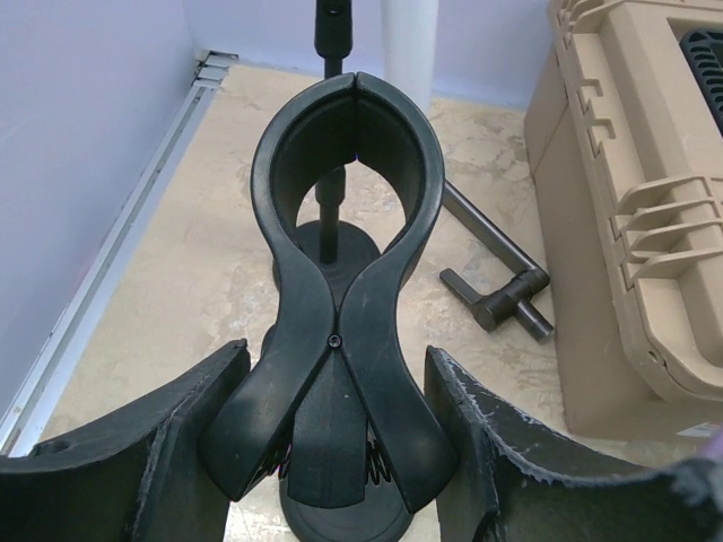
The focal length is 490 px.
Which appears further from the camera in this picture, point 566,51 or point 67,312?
point 67,312

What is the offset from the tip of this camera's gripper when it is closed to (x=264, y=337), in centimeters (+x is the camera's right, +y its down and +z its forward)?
(-7.9, 3.3, 28.5)

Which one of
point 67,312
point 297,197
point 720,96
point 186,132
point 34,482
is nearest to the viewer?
point 34,482

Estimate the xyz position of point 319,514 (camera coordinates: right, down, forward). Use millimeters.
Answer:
(-32, 181, 357)

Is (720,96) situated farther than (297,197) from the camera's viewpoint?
Yes

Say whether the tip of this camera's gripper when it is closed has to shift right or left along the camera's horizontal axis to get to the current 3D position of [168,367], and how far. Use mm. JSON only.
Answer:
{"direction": "left", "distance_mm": 163}

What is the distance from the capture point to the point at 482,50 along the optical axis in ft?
2.049

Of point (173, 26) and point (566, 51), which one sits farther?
point (173, 26)

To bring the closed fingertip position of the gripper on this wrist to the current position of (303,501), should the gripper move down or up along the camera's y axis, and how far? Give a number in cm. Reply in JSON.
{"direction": "down", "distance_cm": 2.0}

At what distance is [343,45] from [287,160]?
0.629 ft

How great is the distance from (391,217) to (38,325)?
14.43 inches

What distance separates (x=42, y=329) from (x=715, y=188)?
22.02 inches

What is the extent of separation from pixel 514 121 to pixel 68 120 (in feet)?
1.694

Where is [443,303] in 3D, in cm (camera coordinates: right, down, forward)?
(8.1, 3.2, 48.1)

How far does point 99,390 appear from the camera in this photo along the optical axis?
412 mm

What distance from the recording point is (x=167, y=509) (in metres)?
0.080

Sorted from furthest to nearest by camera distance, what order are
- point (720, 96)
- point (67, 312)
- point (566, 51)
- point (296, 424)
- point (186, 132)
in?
point (186, 132), point (67, 312), point (566, 51), point (720, 96), point (296, 424)

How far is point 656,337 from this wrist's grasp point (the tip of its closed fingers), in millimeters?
204

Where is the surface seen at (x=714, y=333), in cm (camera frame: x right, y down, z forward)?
(18.2, 3.2, 24.7)

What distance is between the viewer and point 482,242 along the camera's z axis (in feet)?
1.719

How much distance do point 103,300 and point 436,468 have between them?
455mm

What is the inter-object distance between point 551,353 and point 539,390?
40 mm

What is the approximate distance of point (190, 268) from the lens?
48.4cm

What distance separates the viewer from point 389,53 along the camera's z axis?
0.952 feet

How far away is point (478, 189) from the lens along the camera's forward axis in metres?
0.569

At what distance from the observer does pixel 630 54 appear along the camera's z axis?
1.206ft

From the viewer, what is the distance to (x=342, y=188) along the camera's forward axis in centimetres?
38.7
